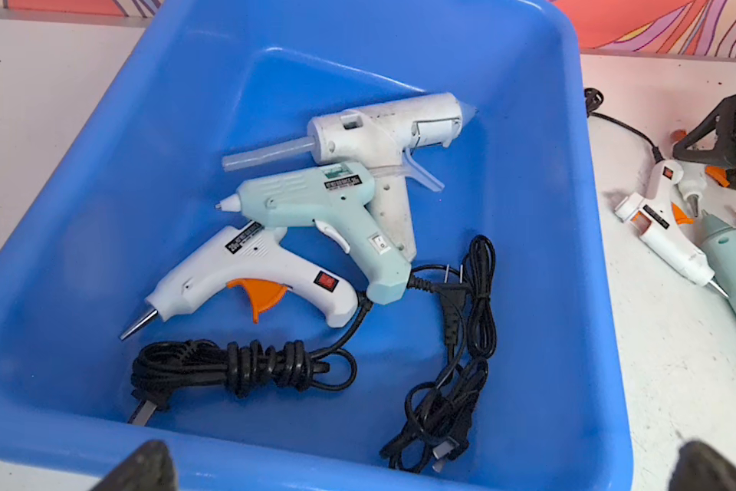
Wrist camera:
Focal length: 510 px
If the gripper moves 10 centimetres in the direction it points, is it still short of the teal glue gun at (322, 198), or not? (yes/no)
Yes.
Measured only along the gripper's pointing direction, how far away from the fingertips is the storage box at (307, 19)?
~42.8 centimetres.
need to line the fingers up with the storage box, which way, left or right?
Left.
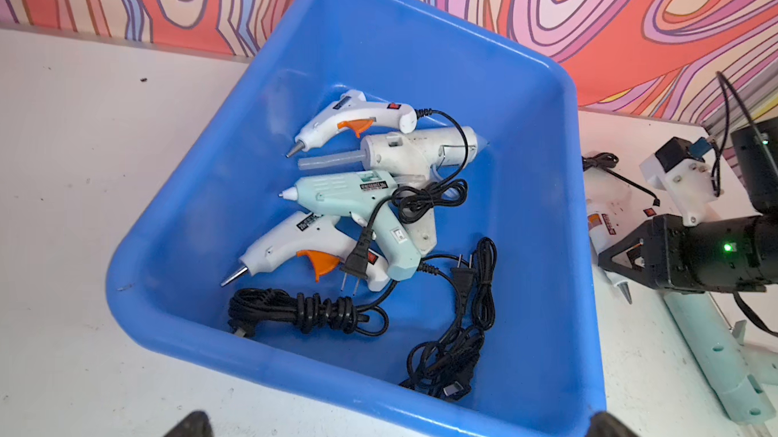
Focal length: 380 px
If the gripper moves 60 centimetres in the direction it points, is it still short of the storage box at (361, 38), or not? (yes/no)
No.
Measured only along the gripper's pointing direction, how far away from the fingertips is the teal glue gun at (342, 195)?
~27.1 centimetres.
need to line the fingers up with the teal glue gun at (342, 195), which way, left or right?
Left.
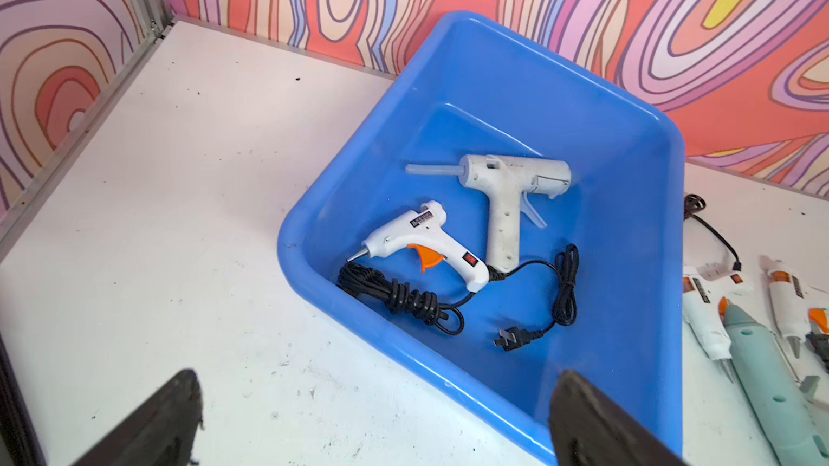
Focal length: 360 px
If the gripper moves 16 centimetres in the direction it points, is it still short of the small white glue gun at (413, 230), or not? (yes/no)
Yes.
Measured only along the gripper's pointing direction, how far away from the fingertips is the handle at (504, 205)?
~31.8 centimetres.
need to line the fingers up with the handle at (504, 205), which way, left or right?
Right.
